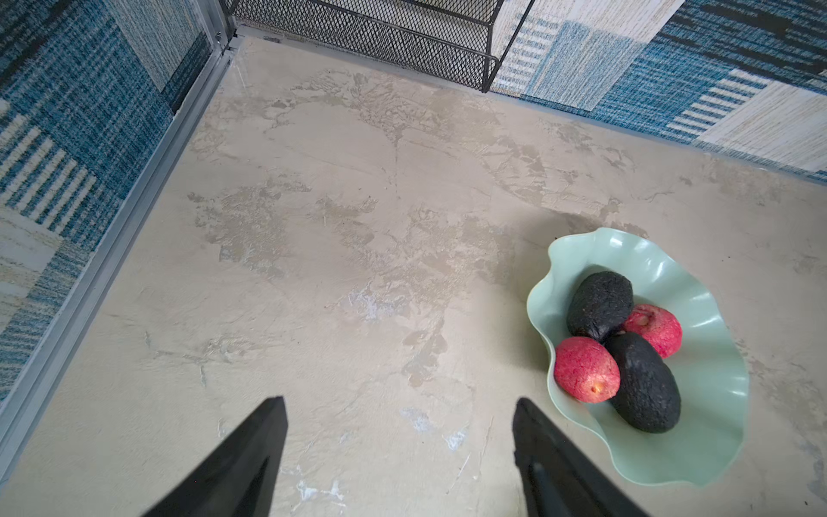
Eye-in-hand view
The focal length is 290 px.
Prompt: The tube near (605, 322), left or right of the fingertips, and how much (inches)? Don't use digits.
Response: Not visible.

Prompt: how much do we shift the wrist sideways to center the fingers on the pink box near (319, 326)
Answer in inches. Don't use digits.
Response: Not in frame.

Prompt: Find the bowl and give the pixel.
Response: (716, 403)

